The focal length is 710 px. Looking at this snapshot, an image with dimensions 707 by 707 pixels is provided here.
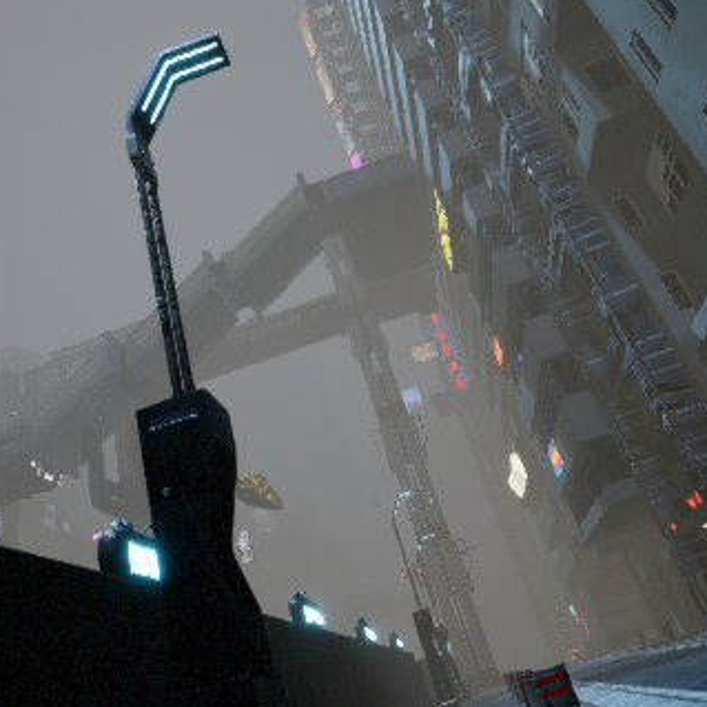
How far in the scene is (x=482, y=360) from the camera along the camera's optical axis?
55.1m

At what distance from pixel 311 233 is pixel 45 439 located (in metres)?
19.3

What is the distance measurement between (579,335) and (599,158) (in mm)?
5656

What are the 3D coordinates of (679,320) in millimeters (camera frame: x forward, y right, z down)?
(20686, 9266, -1046)

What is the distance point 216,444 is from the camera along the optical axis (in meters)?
5.73

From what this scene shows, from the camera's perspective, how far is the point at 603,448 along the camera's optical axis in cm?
2312

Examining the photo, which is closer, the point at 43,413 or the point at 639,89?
the point at 639,89

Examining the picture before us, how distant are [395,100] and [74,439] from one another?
26.0 metres

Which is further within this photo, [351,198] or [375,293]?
[375,293]

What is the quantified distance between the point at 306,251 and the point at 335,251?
14663mm

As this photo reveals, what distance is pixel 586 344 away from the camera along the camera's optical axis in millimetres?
22949

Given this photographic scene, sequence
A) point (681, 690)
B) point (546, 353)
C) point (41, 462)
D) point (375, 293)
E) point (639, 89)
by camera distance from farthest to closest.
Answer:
point (375, 293) → point (41, 462) → point (546, 353) → point (639, 89) → point (681, 690)

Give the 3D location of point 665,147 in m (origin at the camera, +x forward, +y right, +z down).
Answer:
(20.46, 8.94, -6.01)

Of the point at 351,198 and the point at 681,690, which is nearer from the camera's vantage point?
the point at 681,690

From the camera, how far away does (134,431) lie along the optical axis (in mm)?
42337

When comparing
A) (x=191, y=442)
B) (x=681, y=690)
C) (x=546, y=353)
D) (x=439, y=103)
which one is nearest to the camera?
(x=191, y=442)

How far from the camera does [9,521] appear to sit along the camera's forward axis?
54.0m

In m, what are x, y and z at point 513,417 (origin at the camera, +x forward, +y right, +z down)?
(49.72, 10.86, 4.20)

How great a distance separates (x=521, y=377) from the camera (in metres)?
29.1

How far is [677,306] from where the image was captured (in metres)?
20.9

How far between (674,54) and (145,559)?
14953mm

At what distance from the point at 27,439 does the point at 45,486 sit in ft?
11.3

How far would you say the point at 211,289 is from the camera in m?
38.9
